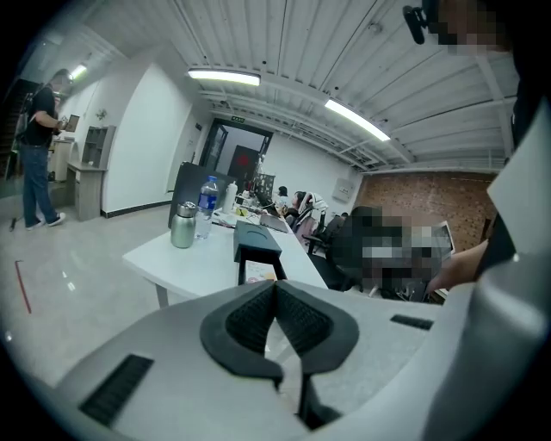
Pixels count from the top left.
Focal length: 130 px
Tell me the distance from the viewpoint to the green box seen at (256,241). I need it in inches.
17.1 in
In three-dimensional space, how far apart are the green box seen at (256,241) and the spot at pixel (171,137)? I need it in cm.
299.4 cm
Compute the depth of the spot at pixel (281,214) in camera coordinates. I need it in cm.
146.3 cm
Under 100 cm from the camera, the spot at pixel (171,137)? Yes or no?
no
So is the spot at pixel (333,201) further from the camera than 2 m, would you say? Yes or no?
yes
